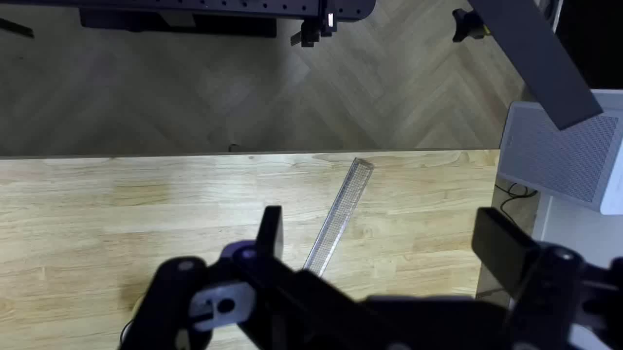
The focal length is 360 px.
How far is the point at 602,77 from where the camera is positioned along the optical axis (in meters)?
1.616

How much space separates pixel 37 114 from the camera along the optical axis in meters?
1.269

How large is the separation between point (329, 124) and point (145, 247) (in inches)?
41.97

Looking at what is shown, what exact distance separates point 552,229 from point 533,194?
0.205m

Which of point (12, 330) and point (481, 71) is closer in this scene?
point (12, 330)

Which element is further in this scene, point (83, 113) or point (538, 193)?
point (538, 193)

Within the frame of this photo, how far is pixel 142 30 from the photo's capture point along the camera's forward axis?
3.833 ft

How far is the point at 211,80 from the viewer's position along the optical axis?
55.22 inches

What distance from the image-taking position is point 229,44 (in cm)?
138.7

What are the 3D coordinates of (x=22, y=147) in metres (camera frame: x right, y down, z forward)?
(-1.044, -0.106, 1.284)

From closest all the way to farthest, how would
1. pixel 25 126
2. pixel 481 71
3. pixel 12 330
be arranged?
1. pixel 12 330
2. pixel 25 126
3. pixel 481 71

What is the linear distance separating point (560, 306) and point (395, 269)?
76.3cm

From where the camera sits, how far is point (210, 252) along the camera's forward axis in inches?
27.11

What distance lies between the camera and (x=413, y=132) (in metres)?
1.707

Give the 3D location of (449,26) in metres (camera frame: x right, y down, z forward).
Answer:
(0.620, -0.685, 1.627)

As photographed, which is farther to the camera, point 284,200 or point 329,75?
point 329,75

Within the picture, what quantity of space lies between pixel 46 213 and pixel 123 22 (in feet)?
2.513

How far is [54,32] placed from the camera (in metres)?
1.221

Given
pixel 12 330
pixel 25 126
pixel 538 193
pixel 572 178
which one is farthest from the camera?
pixel 538 193

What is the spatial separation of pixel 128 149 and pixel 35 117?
31.2 centimetres

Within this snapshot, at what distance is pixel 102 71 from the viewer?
4.236 ft

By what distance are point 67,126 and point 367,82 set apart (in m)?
1.192

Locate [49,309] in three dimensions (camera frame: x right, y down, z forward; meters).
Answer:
(-0.471, 0.237, 0.638)
